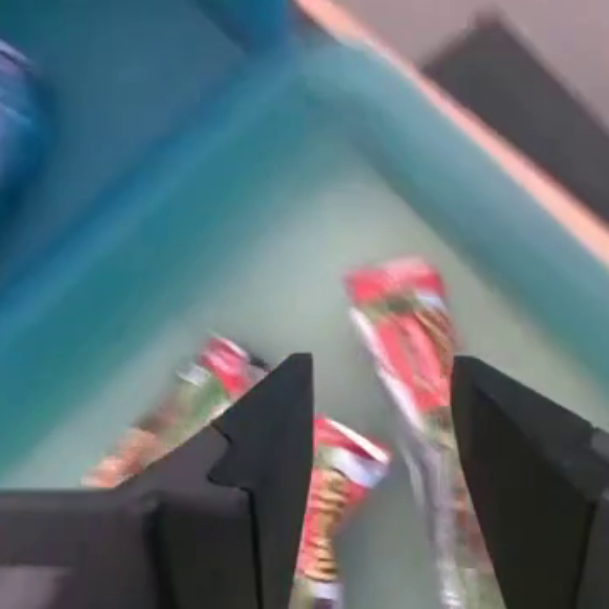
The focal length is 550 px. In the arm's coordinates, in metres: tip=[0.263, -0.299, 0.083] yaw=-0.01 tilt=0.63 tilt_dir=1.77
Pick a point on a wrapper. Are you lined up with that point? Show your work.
Wrapper: at (401, 318)
Spot straight below the gripper: (392, 412)
Gap right in the picture ~ 0.004 m
Gap up in the picture ~ 0.029 m
Picture right, in the arm's axes = (cos(yaw), sin(yaw)) = (cos(-0.01), sin(-0.01)) = (1.000, -0.010)
Picture up, in the arm's axes = (-sin(yaw), cos(yaw)) = (0.010, 1.000)
Move = gap right * picture right + gap up * picture up = 0.004 * (1.000, -0.010) + 0.029 * (0.010, 1.000) = (0.004, 0.029) m
Goal = tip + move = (0.263, -0.299) + (0.004, 0.029) = (0.267, -0.270) m
Length of the move = sqrt(0.004**2 + 0.029**2) = 0.029 m
Lined up (within 0.02 m)? 0.029 >= 0.02, so no
